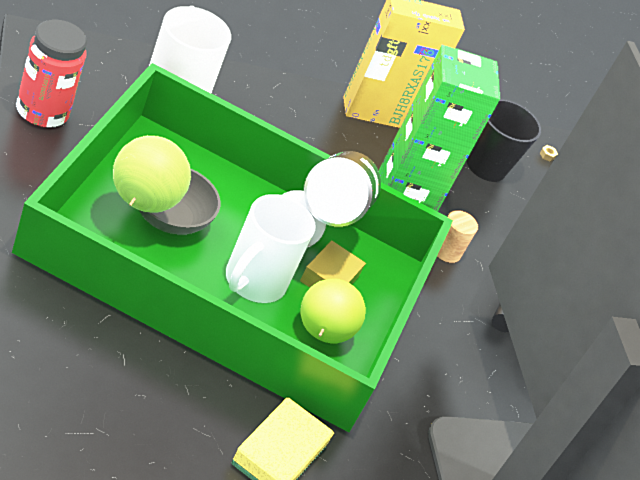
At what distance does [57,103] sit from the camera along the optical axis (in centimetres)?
152.1

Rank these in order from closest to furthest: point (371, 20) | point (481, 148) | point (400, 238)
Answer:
point (400, 238), point (481, 148), point (371, 20)

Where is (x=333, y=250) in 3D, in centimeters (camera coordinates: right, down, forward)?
(1.5, 1.2, 152.7)

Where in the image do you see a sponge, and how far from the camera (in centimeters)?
(282, 445), 131.0 centimeters

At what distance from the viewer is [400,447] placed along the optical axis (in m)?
1.39

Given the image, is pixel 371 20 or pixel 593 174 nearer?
pixel 593 174

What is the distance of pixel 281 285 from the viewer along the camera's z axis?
1.46 m

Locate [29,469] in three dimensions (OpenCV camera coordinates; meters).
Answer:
(-0.267, 0.211, 1.228)

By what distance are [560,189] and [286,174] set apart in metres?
0.36

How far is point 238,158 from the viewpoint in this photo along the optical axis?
1603mm

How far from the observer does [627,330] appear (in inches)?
47.34

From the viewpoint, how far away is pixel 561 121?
11.695 ft

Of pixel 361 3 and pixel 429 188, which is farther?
pixel 361 3

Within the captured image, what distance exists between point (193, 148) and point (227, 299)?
0.24m

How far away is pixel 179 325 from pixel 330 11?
2.30 metres

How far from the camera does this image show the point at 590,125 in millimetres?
1334

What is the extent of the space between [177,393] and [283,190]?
1.156 feet

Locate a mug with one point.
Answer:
(266, 256)

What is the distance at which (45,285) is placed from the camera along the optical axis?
1386 millimetres
